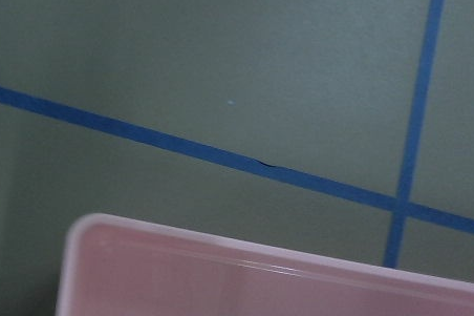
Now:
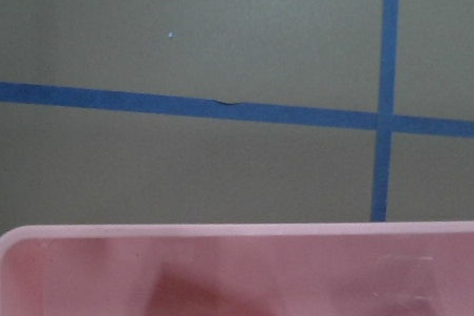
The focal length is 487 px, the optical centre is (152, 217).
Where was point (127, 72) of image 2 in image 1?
[191, 125]
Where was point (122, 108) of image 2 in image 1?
[181, 152]
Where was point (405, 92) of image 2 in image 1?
[421, 185]
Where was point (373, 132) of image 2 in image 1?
[390, 213]
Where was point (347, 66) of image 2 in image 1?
[374, 154]
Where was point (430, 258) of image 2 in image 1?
out of view
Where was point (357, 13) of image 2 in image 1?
[388, 113]
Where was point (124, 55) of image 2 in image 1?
[191, 111]
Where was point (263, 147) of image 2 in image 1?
[292, 206]
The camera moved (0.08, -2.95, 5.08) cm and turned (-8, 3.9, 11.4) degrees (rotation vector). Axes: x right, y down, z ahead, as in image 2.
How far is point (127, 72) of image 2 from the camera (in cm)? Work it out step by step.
In image 1: (191, 125)
Lens distortion: small
Without the rotation = (191, 125) rotated by (8, -3.9, -11.4) degrees = (132, 50)
Parallax in y = 50 - 72 = -22 px
Pixels from centre = 50 - 217 = -167 px
Depth = (focal length × move down - pixels from centre × move ahead) / parallax = (487 × (-2.95) - (-167) × 5.08) / (-22) = (-1436.65 - (-848.36)) / (-22) = -588.29 / (-22) = 26.7 cm
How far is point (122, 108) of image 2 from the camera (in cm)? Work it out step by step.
In image 1: (181, 152)
Lens distortion: small
Without the rotation = (181, 152) rotated by (8, -3.9, -11.4) degrees = (128, 80)
Parallax in y = 80 - 108 = -28 px
Pixels from centre = 80 - 217 = -137 px
Depth = (focal length × move down - pixels from centre × move ahead) / parallax = (487 × (-2.95) - (-137) × 5.08) / (-28) = (-1436.65 - (-695.96)) / (-28) = -740.69 / (-28) = 26.5 cm
